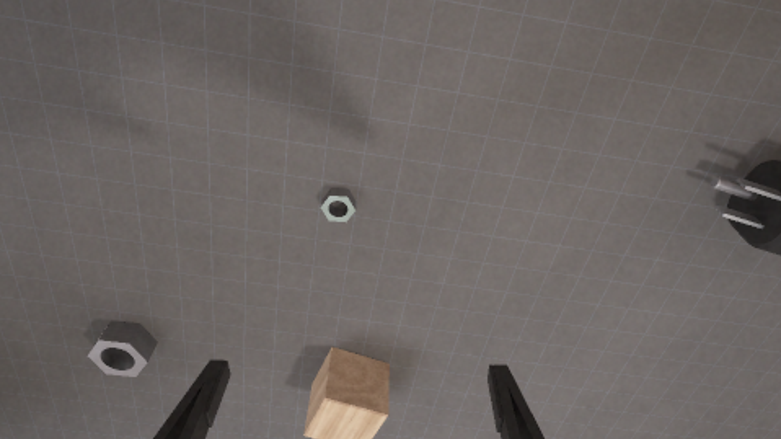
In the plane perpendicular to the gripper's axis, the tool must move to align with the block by 1 cm left and 10 cm down.
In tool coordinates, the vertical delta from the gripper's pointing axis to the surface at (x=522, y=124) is 3 cm up.
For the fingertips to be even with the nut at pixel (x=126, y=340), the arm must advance 9 cm.
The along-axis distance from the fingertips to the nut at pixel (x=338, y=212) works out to 10 cm.
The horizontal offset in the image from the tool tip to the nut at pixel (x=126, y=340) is 12 cm left.
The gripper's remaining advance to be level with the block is 7 cm.
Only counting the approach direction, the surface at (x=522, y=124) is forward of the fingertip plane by 10 cm.
